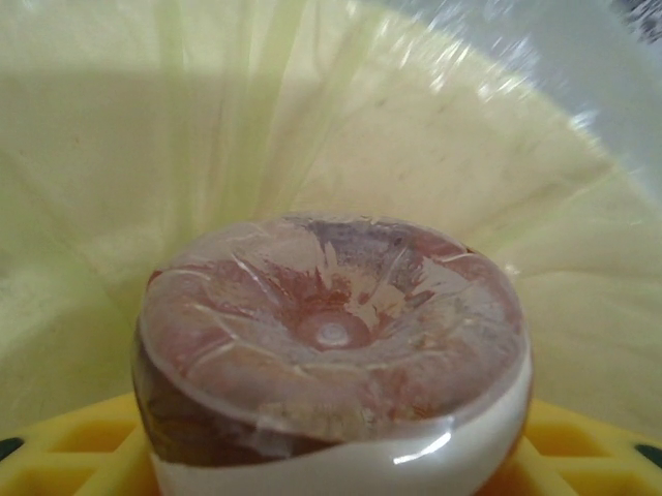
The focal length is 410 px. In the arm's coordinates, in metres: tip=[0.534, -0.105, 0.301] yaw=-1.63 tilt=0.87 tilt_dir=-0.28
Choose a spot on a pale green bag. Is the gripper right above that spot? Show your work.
Pale green bag: pixel (435, 154)
Going straight down, the gripper lands at: (327, 399)
Offset right in the image ≈ 0.046 m
Offset up in the image ≈ 0.089 m
Image right, in the arm's axes = (cos(yaw), sin(yaw)) = (cos(-1.63), sin(-1.63)) = (-0.059, -0.998)
Image up, in the arm's axes = (-sin(yaw), cos(yaw)) = (0.998, -0.059)
Move = offset right × image right + offset up × image up = 0.046 × (-0.059, -0.998) + 0.089 × (0.998, -0.059) = (0.086, -0.051) m
Target = tip + move = (0.534, -0.105) + (0.086, -0.051) = (0.620, -0.156) m
Distance to move = √(0.086² + (-0.051)²) = 0.100 m
Lined up (within 0.02 m)? 0.100 ≥ 0.02, so no
